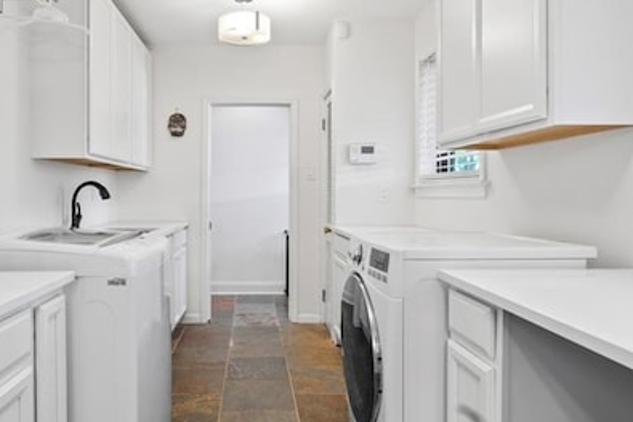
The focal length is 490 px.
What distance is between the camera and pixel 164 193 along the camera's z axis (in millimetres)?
4262

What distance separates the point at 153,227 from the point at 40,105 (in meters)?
1.26

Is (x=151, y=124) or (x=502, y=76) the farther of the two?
(x=151, y=124)

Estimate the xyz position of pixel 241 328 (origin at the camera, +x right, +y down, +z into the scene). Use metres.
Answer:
(-0.67, 1.01, 4.17)

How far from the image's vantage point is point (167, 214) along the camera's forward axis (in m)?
4.26

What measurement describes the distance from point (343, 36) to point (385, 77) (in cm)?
44

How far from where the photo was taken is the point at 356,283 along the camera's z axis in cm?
200

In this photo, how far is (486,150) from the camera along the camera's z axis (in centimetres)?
246

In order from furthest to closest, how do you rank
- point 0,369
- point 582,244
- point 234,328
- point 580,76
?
point 234,328, point 582,244, point 580,76, point 0,369

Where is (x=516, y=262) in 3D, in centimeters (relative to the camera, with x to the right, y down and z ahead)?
(62, 16, 161)

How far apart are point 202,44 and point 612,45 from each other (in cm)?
339

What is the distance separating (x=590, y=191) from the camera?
1.84 m

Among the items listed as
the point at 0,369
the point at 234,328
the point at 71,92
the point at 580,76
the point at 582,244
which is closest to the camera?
the point at 0,369

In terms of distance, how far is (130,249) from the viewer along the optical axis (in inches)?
64.8

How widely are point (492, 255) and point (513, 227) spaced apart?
85cm

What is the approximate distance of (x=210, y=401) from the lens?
2.63 metres

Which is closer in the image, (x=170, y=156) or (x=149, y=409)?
(x=149, y=409)

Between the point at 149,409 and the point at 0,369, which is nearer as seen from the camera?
the point at 0,369

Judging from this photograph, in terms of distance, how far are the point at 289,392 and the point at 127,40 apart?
2.56m

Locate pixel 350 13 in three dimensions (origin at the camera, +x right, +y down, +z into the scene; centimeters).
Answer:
(22, -143, 358)

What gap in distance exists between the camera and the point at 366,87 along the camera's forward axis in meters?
3.72

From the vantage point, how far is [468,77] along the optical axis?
2056 millimetres

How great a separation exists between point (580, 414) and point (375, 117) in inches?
107
